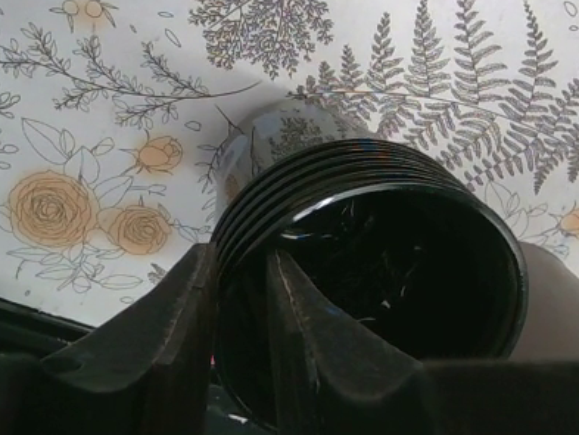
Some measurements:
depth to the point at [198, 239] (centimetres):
27.8
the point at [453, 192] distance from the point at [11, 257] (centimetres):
20.8
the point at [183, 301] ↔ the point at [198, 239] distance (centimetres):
17.8
